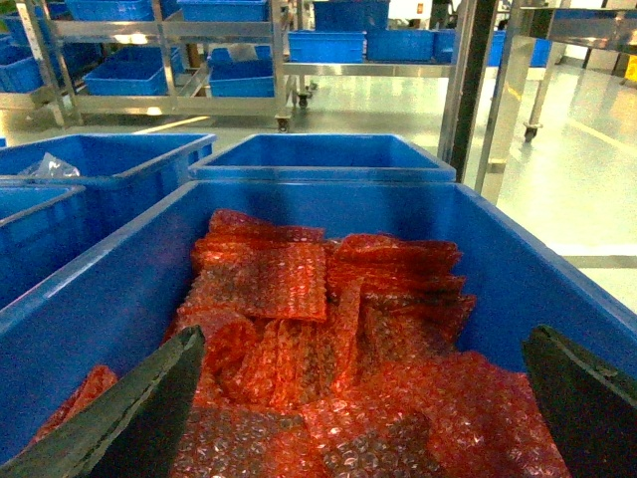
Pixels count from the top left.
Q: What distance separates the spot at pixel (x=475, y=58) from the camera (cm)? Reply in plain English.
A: The spot at pixel (x=475, y=58) is at a depth of 68.8 cm.
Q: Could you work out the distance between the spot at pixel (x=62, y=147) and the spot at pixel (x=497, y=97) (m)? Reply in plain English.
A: The Euclidean distance from the spot at pixel (x=62, y=147) to the spot at pixel (x=497, y=97) measures 0.917 m.
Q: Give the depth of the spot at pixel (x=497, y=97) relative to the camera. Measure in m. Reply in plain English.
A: The spot at pixel (x=497, y=97) is at a depth of 0.722 m.
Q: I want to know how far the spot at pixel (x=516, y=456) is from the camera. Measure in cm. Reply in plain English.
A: Looking through the camera, the spot at pixel (x=516, y=456) is about 20.8 cm away.
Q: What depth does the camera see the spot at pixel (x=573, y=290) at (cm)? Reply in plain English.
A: Relative to the camera, the spot at pixel (x=573, y=290) sits at a depth of 25.3 cm.
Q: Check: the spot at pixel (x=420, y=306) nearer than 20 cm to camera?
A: No.
